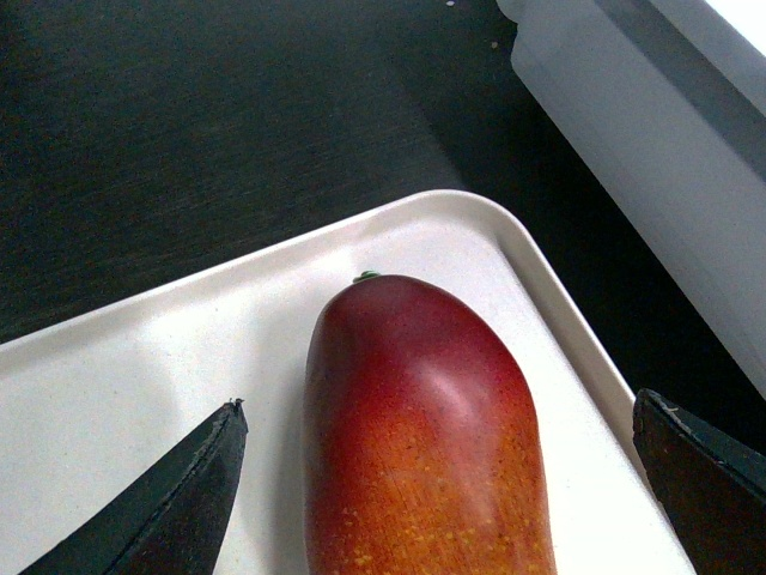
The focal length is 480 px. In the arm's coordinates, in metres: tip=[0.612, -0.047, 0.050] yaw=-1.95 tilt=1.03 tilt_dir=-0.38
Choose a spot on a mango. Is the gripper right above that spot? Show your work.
Mango: pixel (419, 431)
Going straight down, the gripper lands at: (435, 415)
Gap right in the image ~ -0.004 m
Gap up in the image ~ -0.004 m
Image right, in the arm's axes = (cos(yaw), sin(yaw)) = (cos(-1.95), sin(-1.95)) = (-0.370, -0.929)
Image up, in the arm's axes = (-sin(yaw), cos(yaw)) = (0.929, -0.370)
Move = gap right * image right + gap up * image up = -0.004 * (-0.370, -0.929) + (-0.004) * (0.929, -0.370) = (-0.002, 0.005) m
New position = tip + move = (0.612, -0.047) + (-0.002, 0.005) = (0.610, -0.042) m
Length of the move = sqrt((-0.002)**2 + 0.005**2) = 0.005 m
Lined up (within 0.02 m)? 0.005 < 0.02, so yes
